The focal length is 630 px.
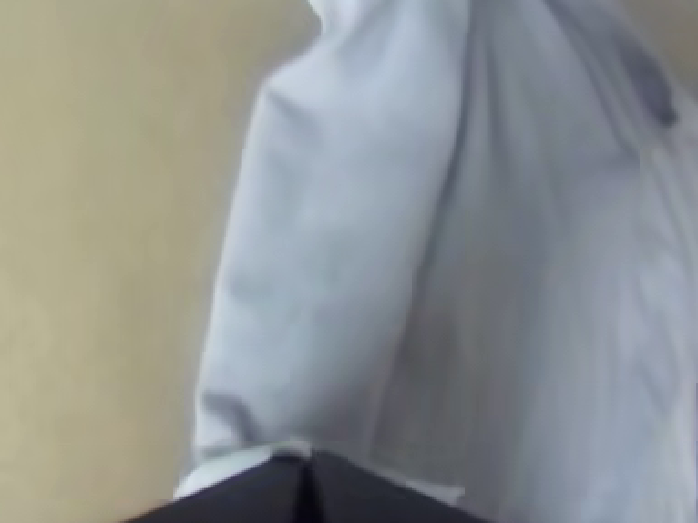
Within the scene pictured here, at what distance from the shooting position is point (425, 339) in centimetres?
26.4

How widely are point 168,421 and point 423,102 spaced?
0.524 feet

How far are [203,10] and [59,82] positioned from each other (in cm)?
6.8

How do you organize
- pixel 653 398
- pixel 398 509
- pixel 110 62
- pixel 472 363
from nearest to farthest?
pixel 398 509
pixel 110 62
pixel 472 363
pixel 653 398

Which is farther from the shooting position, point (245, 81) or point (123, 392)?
point (245, 81)

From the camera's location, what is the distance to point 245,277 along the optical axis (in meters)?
0.23

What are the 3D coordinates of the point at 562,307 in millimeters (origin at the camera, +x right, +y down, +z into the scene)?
(112, 23, 315)

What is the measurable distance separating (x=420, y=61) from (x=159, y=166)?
0.11m

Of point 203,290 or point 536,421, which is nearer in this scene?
point 203,290

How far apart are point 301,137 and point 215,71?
43 millimetres

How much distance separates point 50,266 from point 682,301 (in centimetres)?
37.9

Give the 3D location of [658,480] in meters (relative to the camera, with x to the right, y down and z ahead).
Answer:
(0.202, 0.136, 0.353)

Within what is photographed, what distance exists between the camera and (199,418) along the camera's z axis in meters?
0.21

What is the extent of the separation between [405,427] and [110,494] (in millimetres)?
121

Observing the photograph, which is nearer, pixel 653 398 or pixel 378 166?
pixel 378 166

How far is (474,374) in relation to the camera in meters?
0.28

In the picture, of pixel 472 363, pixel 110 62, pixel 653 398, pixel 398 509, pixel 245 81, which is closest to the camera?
pixel 398 509

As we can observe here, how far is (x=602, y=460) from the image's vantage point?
32.0cm

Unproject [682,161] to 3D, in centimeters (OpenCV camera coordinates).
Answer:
(25.2, -7.8, 42.3)

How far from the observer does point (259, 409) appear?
219 mm

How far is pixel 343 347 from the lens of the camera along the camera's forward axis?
0.24 m

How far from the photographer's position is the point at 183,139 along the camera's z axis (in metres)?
0.22

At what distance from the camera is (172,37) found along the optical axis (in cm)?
22.6
